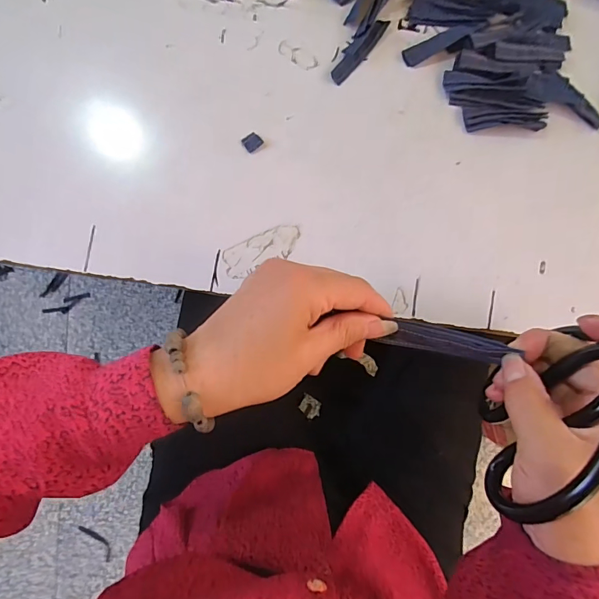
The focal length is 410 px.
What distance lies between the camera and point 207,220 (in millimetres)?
296

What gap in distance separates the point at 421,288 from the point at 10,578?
1.30m

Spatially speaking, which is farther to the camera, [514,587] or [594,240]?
[594,240]

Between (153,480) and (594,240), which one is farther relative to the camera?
(153,480)

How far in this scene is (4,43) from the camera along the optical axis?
11.47 inches

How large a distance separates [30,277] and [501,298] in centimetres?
113.8

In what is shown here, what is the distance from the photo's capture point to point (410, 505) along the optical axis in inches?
19.44

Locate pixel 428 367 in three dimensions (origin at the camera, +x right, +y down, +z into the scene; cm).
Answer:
(16.2, 8.5, 51.7)

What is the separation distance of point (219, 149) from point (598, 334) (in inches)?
10.39

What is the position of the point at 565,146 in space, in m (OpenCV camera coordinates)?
(0.198, -0.114, 0.307)

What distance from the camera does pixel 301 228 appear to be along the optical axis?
299mm

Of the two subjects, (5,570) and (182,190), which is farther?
(5,570)

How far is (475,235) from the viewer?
0.30 metres

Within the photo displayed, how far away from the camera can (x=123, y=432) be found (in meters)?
0.20

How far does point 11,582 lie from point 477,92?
55.43 inches

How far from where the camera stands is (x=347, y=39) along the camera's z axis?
0.989 ft

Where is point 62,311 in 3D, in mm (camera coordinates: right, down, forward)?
(-609, 31, 1059)

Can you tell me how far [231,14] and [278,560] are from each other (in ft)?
1.45

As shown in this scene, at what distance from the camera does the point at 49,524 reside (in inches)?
40.16

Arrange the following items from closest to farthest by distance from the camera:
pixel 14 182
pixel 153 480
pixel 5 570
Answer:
1. pixel 14 182
2. pixel 153 480
3. pixel 5 570

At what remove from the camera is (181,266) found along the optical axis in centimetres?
29.4

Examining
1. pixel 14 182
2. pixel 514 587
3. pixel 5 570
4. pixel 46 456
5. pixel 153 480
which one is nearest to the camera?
pixel 46 456

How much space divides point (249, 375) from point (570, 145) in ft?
0.96
